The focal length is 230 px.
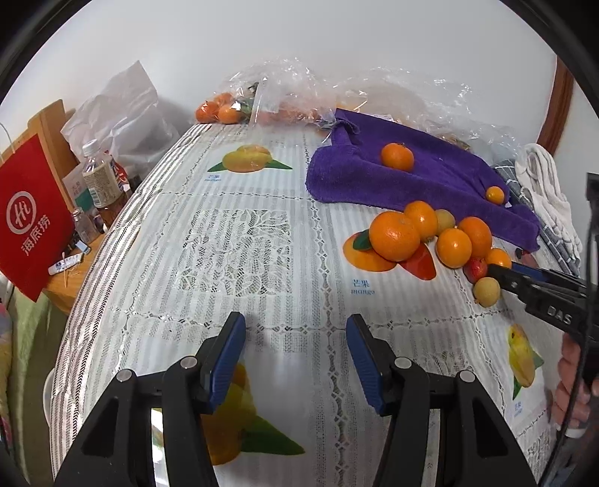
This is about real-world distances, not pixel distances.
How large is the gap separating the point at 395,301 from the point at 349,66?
445mm

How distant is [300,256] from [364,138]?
10.33 inches

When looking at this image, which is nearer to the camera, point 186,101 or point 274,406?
point 274,406

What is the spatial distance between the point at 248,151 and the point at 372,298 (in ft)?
0.707

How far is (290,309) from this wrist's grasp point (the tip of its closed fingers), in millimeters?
7

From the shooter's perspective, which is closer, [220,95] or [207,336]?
[207,336]

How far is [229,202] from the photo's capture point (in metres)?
0.186

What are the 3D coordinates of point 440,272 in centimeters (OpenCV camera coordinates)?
(11.9, 1.1, 16.4)

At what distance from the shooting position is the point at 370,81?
1.059 feet

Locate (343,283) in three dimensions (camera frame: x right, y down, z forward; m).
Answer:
(0.031, 0.015, 0.147)

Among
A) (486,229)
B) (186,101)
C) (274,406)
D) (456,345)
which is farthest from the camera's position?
(186,101)

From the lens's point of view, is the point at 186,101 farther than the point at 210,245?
Yes

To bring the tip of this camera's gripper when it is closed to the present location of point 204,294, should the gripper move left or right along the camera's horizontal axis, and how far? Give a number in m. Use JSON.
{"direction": "left", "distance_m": 0.055}

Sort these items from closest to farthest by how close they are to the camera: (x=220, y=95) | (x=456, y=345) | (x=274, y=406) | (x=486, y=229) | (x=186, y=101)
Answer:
1. (x=274, y=406)
2. (x=456, y=345)
3. (x=486, y=229)
4. (x=220, y=95)
5. (x=186, y=101)

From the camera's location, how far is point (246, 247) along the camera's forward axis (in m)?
0.158

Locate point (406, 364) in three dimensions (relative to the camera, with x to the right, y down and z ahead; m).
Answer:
(0.041, 0.039, 0.072)

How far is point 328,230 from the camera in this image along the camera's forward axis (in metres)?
0.178

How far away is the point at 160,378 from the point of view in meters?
0.068

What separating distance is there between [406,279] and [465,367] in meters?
0.080

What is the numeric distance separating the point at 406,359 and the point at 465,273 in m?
0.142

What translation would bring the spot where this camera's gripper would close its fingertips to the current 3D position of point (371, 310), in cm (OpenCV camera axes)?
(4.8, -0.3, 0.6)

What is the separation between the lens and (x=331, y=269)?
0.153m

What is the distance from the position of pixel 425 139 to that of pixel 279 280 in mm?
374

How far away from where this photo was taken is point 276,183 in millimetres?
211

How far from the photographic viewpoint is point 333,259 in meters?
0.159

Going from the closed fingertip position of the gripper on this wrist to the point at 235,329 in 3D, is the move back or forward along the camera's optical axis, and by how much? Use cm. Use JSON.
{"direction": "back", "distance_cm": 3.1}

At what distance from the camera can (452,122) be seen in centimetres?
32.6
